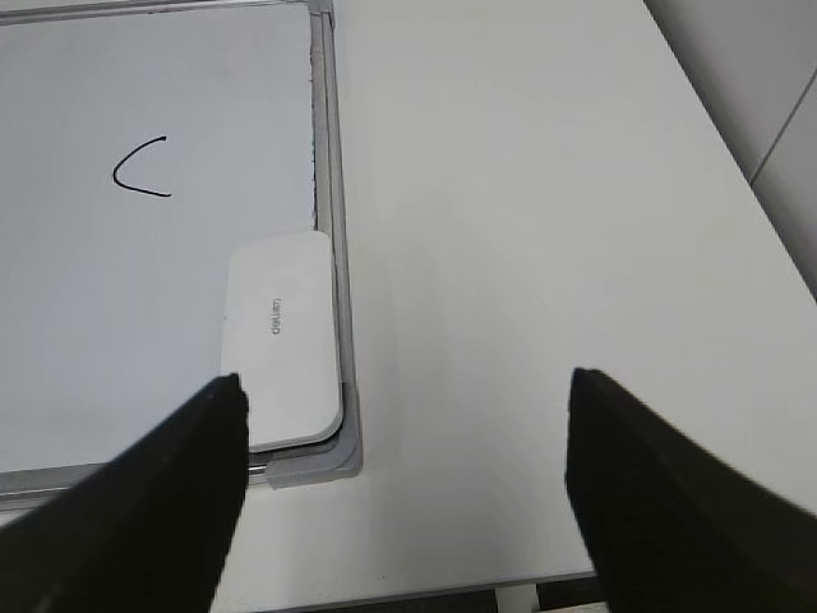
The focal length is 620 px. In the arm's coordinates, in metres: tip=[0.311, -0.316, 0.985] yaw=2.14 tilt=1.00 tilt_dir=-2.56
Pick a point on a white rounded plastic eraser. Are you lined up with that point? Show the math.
White rounded plastic eraser: pixel (282, 337)
Going straight down, the gripper lands at: (402, 578)
Gap right in the image ~ -0.063 m
Gap up in the image ~ 0.113 m
Image right, in the arm's axes = (cos(yaw), sin(yaw)) = (cos(2.14), sin(2.14)) = (-0.539, 0.842)
Image up, in the arm's axes = (-sin(yaw), cos(yaw)) = (-0.842, -0.539)
Move = gap right * image right + gap up * image up = -0.063 * (-0.539, 0.842) + 0.113 * (-0.842, -0.539) = (-0.061, -0.114) m
New position = tip + move = (0.311, -0.316) + (-0.061, -0.114) = (0.250, -0.430) m
Distance to move = sqrt((-0.061)**2 + (-0.114)**2) = 0.129 m
Lined up (within 0.02 m)? 0.129 >= 0.02, so no
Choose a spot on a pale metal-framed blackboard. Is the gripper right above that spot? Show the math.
Pale metal-framed blackboard: pixel (155, 321)
Going straight down, the gripper lands at: (402, 578)
Gap right in the image ~ -0.148 m
Gap up in the image ~ 0.145 m
Image right, in the arm's axes = (cos(yaw), sin(yaw)) = (cos(2.14), sin(2.14)) = (-0.539, 0.842)
Image up, in the arm's axes = (-sin(yaw), cos(yaw)) = (-0.842, -0.539)
Move = gap right * image right + gap up * image up = -0.148 * (-0.539, 0.842) + 0.145 * (-0.842, -0.539) = (-0.042, -0.203) m
New position = tip + move = (0.311, -0.316) + (-0.042, -0.203) = (0.269, -0.519) m
Distance to move = sqrt((-0.042)**2 + (-0.203)**2) = 0.207 m
Lined up (within 0.02 m)? 0.207 >= 0.02, so no
